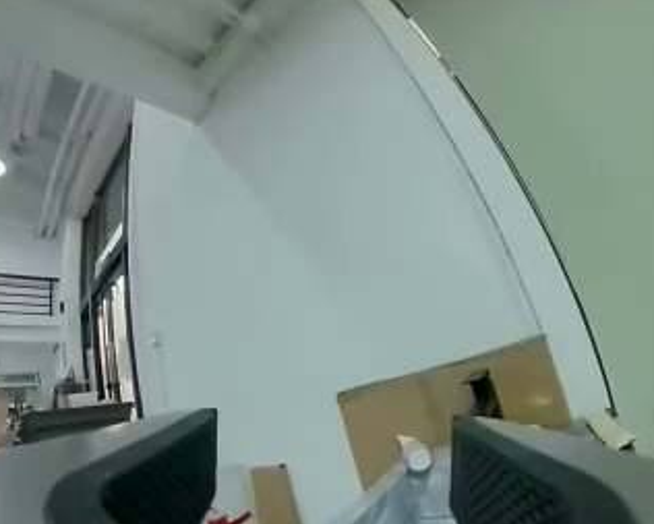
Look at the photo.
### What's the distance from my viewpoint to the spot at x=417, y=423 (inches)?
29.4 inches

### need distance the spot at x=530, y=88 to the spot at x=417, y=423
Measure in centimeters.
108.3 centimeters

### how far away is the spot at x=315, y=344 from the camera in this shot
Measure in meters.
1.030 meters

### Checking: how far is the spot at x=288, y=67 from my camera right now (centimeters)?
133.2 centimeters

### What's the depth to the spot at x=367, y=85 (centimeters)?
103.9 centimeters

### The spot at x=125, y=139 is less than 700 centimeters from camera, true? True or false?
true

